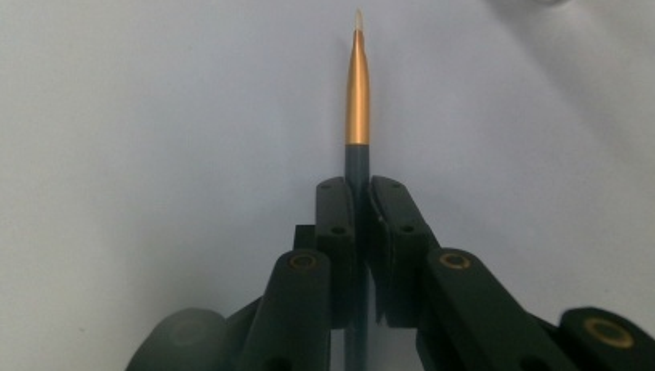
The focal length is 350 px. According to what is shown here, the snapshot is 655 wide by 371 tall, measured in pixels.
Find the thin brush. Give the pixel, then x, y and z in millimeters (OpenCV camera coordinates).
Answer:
(357, 97), at (8, -25, 97)

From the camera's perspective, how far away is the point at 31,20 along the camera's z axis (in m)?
0.131

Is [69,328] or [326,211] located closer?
[326,211]

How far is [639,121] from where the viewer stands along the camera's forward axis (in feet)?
0.381

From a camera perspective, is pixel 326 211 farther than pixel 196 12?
No

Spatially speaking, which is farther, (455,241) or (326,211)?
(455,241)

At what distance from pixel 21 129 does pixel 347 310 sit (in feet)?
0.440

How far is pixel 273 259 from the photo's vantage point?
0.116m

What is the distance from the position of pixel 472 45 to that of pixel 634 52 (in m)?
0.055

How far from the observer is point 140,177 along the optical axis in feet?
0.397

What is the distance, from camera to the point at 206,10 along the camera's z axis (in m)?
0.128

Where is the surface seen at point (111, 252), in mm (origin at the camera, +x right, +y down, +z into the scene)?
(-74, 23, 118)

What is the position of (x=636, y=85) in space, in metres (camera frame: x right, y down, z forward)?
(0.105, -0.034, 0.118)

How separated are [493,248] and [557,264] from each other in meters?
0.021

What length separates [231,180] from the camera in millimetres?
119

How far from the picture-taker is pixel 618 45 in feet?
0.392

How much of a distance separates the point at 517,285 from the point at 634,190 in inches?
1.96

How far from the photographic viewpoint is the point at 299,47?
12.5cm
